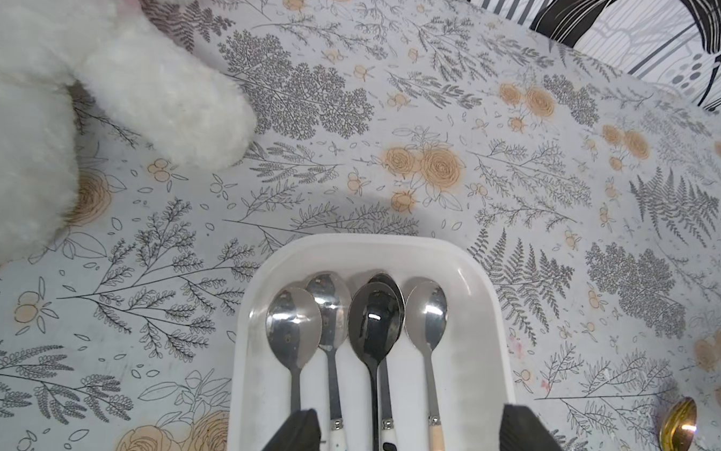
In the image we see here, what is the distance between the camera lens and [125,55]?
24.9 centimetres

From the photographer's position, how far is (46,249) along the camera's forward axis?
257 mm

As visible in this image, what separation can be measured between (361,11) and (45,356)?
0.369 metres

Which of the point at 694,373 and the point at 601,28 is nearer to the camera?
the point at 694,373

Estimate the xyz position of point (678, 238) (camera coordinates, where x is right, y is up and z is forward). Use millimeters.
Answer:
(373, -15, 380)

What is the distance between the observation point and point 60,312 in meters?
0.247

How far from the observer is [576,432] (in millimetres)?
284

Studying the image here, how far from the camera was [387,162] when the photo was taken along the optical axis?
33.1cm

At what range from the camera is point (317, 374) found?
0.261m

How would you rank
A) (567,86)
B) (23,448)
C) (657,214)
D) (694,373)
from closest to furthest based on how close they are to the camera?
1. (23,448)
2. (694,373)
3. (657,214)
4. (567,86)

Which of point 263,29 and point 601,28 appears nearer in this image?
point 263,29

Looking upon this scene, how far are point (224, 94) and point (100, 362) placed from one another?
17.4cm

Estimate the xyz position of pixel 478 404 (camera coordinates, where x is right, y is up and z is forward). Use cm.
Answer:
(8.4, -11.6, 24.7)

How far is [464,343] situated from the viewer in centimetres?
26.6

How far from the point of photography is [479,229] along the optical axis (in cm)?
32.9

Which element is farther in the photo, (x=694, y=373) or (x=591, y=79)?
(x=591, y=79)

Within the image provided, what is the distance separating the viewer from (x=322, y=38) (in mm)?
361

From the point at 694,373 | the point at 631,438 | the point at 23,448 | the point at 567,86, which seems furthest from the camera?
the point at 567,86

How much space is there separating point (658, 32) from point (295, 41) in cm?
45.8

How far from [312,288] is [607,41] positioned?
49.4cm

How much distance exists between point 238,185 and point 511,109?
0.969 ft

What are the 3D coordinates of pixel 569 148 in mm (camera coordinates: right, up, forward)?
(241, 83, 388)

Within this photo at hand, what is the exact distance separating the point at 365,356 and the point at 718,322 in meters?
0.400
